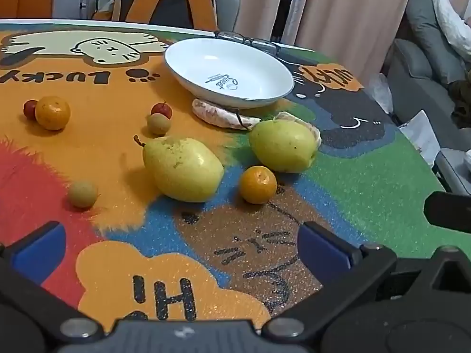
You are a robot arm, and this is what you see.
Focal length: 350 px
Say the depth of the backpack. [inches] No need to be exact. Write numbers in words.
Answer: thirty-seven inches
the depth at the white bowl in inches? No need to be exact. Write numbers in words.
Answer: twenty-three inches
